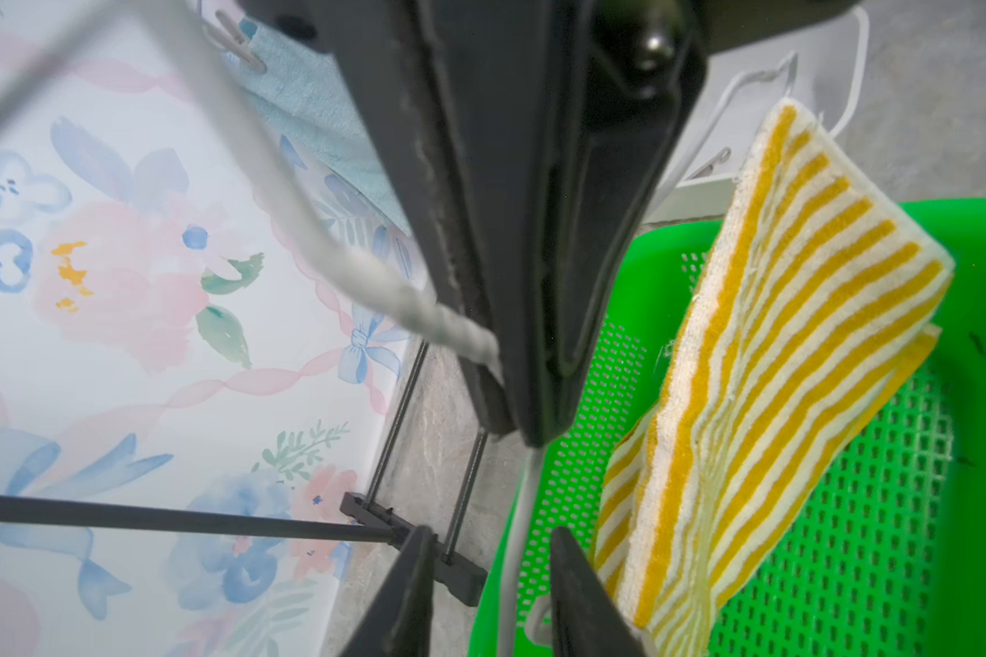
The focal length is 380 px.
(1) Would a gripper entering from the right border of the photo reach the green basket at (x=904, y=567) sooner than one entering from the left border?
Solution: Yes
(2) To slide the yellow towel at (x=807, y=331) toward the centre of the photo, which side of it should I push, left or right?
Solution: Right
